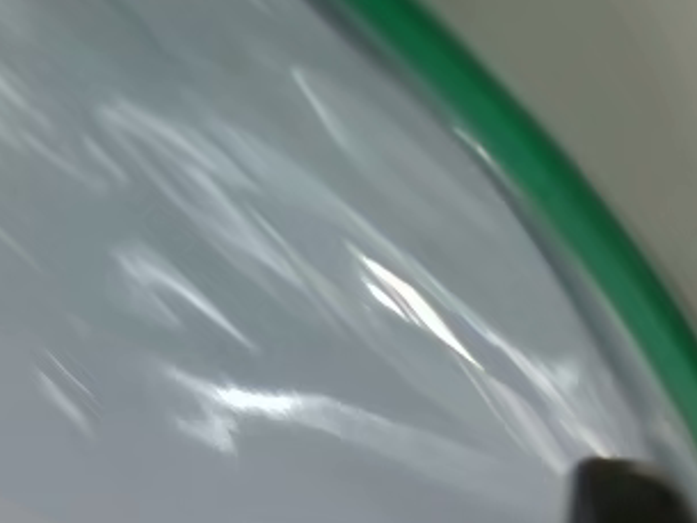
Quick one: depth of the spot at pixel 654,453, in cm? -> 23.8 cm
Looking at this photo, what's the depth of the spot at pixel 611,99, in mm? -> 256 mm
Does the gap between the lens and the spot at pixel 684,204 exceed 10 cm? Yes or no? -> Yes
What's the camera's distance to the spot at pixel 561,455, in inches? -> 9.6 in
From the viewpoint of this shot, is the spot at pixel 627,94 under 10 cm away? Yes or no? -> No
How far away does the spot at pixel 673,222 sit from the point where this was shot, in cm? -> 24.8 cm
